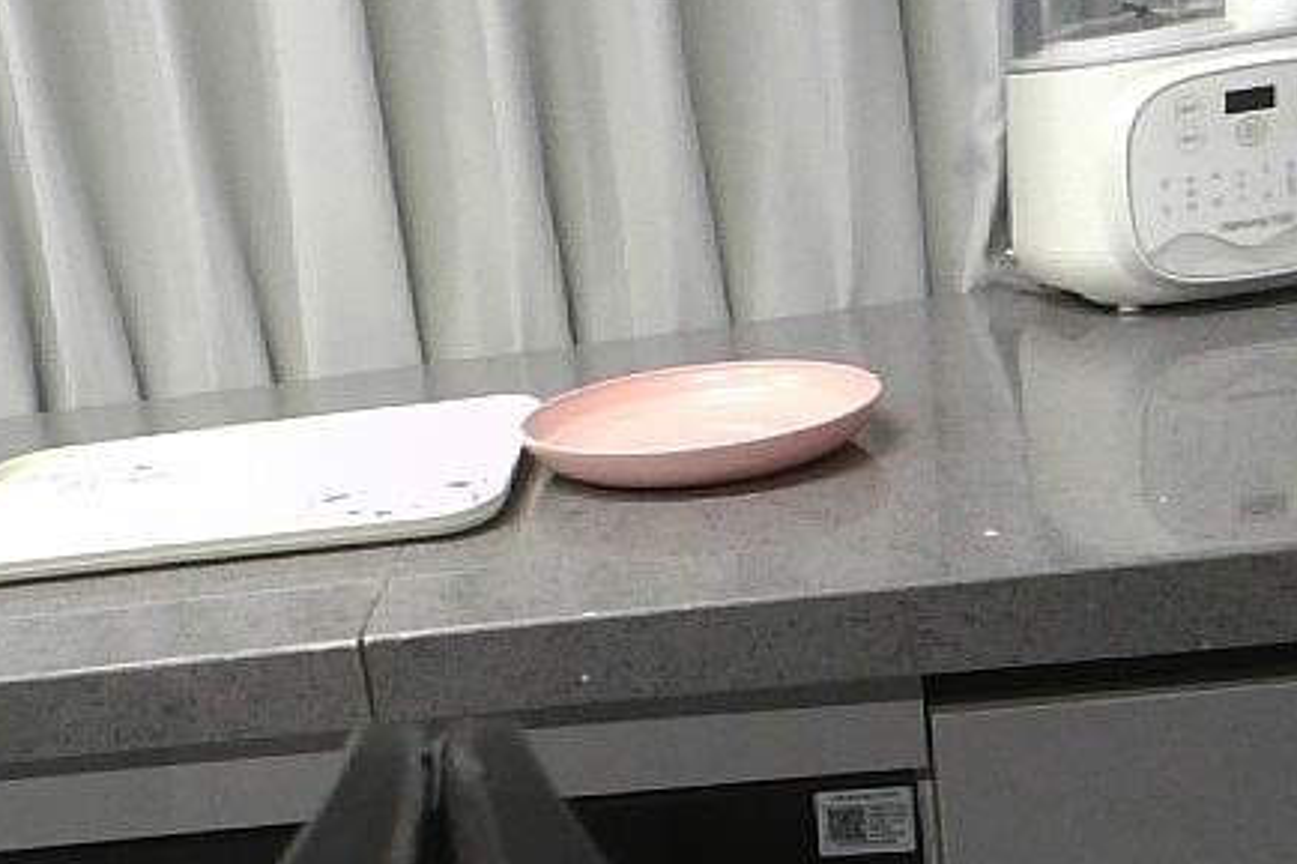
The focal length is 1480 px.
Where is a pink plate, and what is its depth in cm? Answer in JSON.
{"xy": [754, 402], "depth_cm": 86.4}
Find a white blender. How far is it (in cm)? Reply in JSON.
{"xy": [1187, 91], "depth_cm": 91.6}
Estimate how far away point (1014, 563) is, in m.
0.591
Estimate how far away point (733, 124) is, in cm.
117.3
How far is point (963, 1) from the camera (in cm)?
112.4
